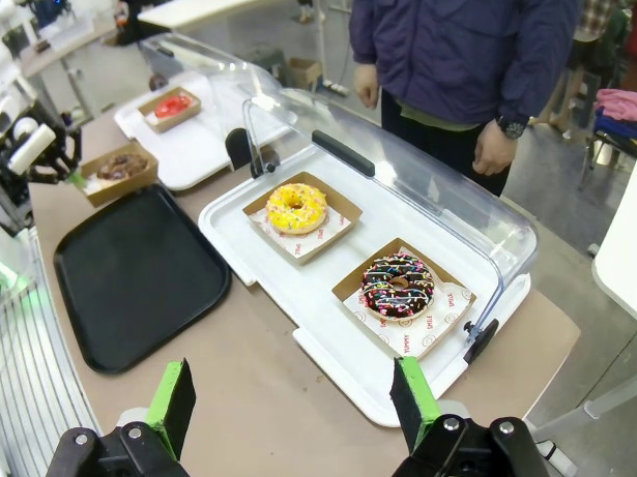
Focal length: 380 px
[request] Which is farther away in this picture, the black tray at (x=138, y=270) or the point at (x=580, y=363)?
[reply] The point at (x=580, y=363).
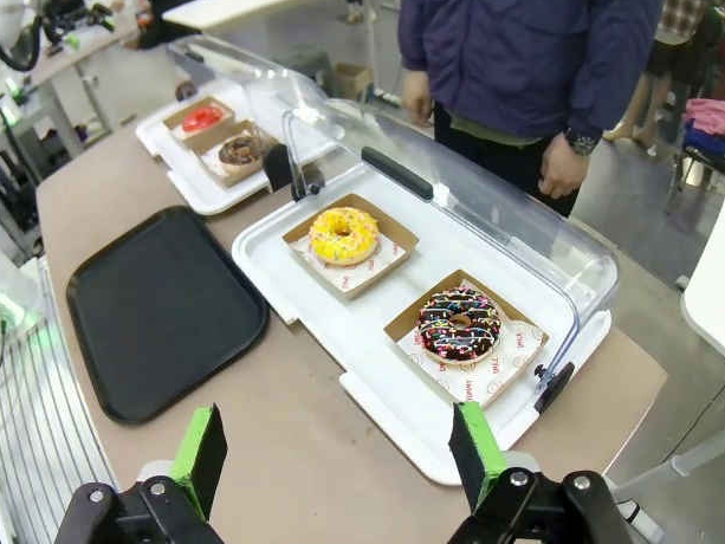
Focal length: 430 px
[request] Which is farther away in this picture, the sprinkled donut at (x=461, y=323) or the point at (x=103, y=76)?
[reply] The point at (x=103, y=76).
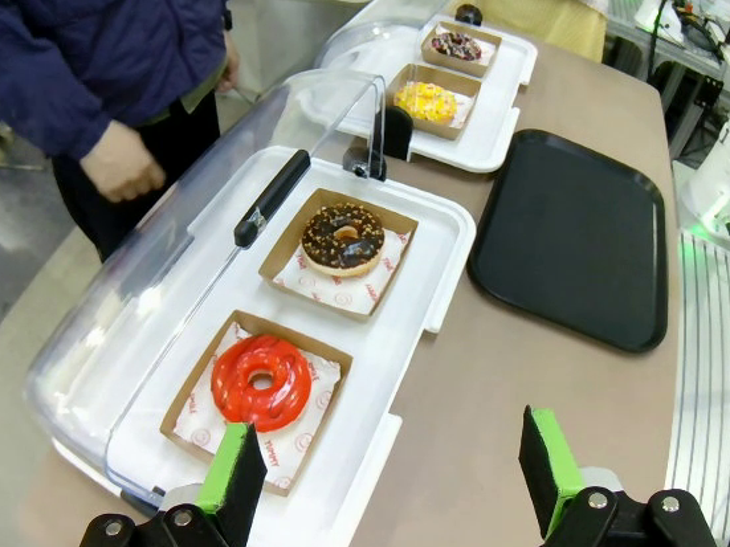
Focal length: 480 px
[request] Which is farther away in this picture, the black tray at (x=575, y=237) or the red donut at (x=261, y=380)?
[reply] The black tray.
